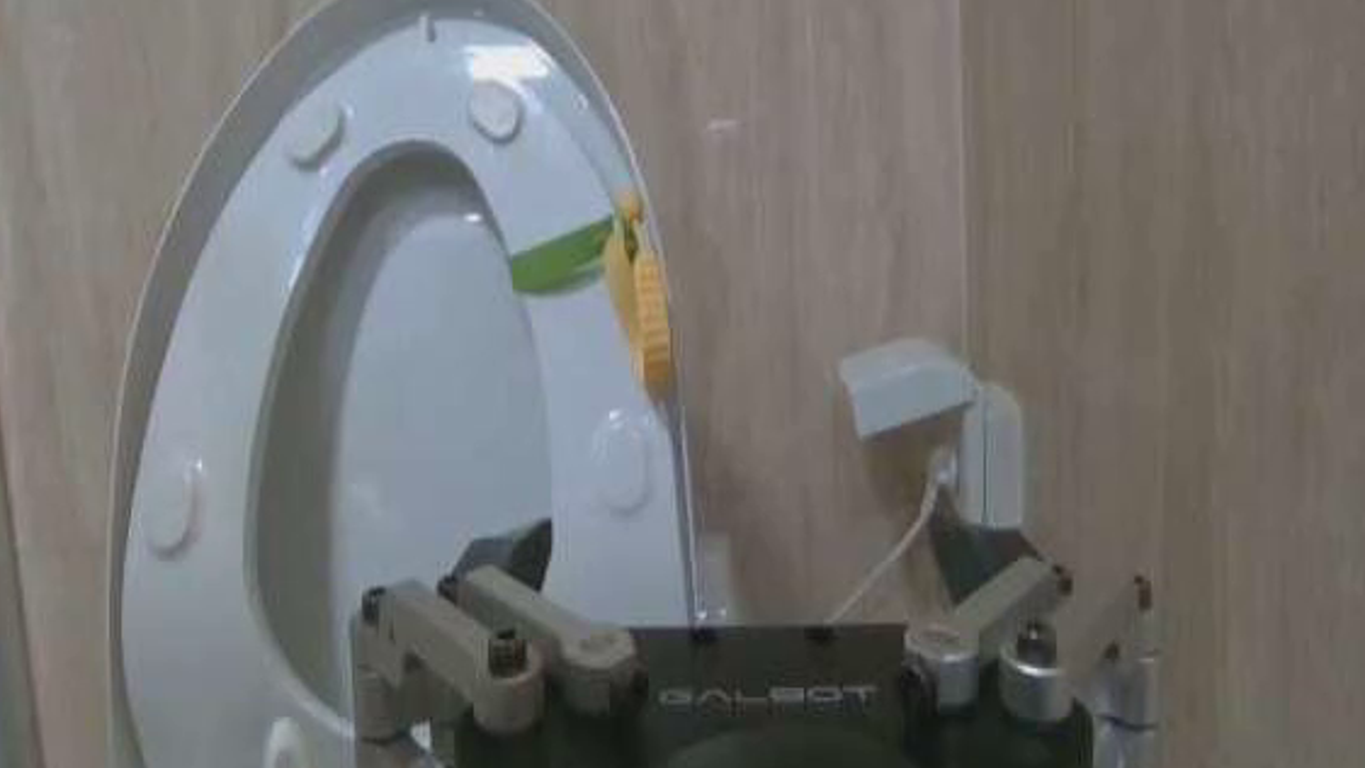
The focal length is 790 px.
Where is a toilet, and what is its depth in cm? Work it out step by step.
Location: (401, 351)
Endpoints: (121, 410), (684, 441)
Size in the image = sqrt((684 - 121)^2 + (441 - 410)^2) = 564 px
True size: about 36.5 cm
Depth = focal length * true size / size in the image = 790 * 36.5 / 564 = 51.1 cm
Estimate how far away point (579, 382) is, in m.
0.493
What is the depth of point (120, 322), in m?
0.807
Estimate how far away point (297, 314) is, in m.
0.523
